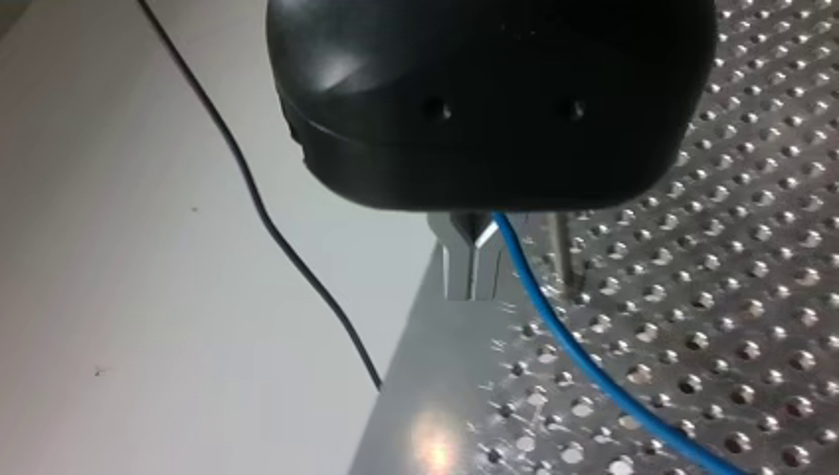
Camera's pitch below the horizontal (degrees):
54
